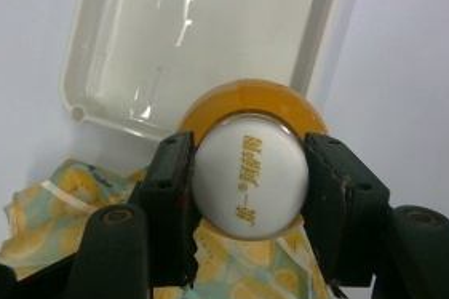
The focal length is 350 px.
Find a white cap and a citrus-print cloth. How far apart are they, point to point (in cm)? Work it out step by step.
White cap: at (251, 173), depth ≈ 9.2 cm
Citrus-print cloth: at (258, 298), depth ≈ 26.1 cm
Difference across the image ≈ 10.7 cm
Depth difference = 26.1 − 9.2 = 16.9 cm
Distance = √(difference across the image² + depth difference²) = √(10.7² + 16.9²) = 20.0 cm
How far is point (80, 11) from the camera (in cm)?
28.8
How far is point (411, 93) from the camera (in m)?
0.291
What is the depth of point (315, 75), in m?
0.299
